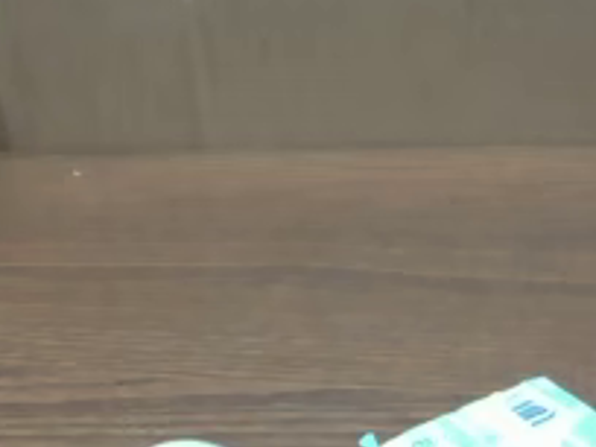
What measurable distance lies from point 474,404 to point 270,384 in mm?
89

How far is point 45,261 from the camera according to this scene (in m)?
0.525

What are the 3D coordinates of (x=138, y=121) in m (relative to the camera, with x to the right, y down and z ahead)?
(-0.112, -0.072, 0.654)

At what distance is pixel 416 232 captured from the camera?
1.749 ft

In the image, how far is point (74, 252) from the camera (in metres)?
0.533

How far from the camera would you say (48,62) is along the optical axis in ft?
2.109

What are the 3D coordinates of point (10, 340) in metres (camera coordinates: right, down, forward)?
(-0.143, 0.058, 0.457)

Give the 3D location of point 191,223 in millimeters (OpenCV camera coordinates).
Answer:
(-64, 0, 555)

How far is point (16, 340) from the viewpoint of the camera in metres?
0.457

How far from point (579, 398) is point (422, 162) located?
242mm

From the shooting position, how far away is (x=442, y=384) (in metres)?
0.415

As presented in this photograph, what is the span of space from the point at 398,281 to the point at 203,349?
0.354 feet

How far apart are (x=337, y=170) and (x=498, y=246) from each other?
0.435ft

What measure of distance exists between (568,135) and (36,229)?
0.336 meters

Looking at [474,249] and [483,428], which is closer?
[483,428]

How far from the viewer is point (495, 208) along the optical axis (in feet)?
1.813

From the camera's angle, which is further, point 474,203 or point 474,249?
point 474,203

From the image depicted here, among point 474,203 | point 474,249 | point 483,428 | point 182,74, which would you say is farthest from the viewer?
point 182,74

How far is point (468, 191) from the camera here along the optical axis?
57.3 cm

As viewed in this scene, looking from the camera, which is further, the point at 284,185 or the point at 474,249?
the point at 284,185

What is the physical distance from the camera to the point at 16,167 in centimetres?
64.7

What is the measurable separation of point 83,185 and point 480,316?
28.2 cm

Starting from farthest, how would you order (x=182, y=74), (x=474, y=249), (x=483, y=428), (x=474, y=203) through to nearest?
(x=182, y=74) > (x=474, y=203) > (x=474, y=249) > (x=483, y=428)
